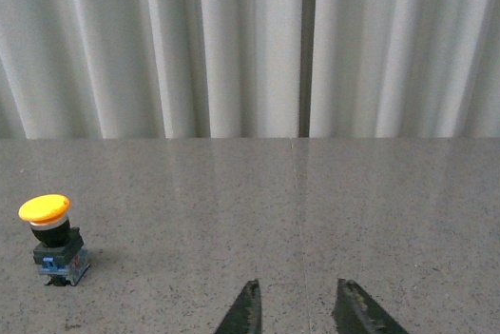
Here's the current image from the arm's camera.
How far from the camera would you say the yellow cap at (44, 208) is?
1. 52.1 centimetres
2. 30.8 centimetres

2.

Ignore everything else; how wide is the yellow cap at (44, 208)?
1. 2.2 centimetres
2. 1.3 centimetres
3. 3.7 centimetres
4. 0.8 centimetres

3.

